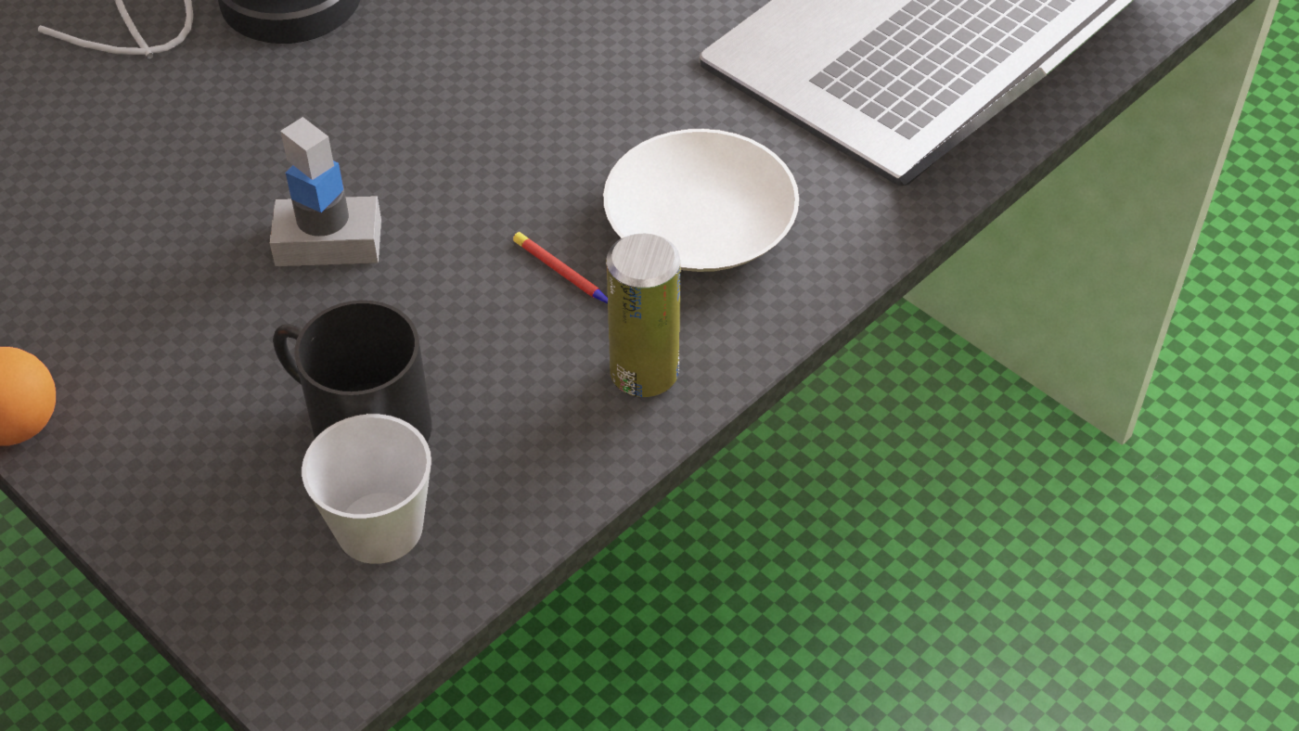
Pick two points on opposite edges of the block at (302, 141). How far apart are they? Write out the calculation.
Actual size ~ 4.3 cm
Opposite edges: (292, 124), (322, 172)
Apparent size = sqrt((322 - 292)**2 + (172 - 124)**2) = 57 px
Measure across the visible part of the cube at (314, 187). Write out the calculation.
Actual size ~ 4.0 cm
Opposite edges: (290, 190), (342, 185)
Apparent size = sqrt((342 - 290)**2 + (190 - 185)**2) = 52 px
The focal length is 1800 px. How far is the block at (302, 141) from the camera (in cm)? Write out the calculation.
Depth = focal length * actual size / apparent size = 1800 * 4.3 / 57 = 135.8 cm
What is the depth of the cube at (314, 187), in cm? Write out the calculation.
Depth = focal length * actual size / apparent size = 1800 * 4.0 / 52 = 138.5 cm
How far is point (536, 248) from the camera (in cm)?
146.3
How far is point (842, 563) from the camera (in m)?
2.15
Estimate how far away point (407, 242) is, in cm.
148.0
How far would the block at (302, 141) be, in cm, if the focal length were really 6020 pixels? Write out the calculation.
Depth = focal length * actual size / apparent size = 6020 * 4.3 / 57 = 454.1 cm
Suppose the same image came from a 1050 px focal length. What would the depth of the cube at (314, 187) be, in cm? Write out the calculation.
Depth = focal length * actual size / apparent size = 1050 * 4.0 / 52 = 80.8 cm
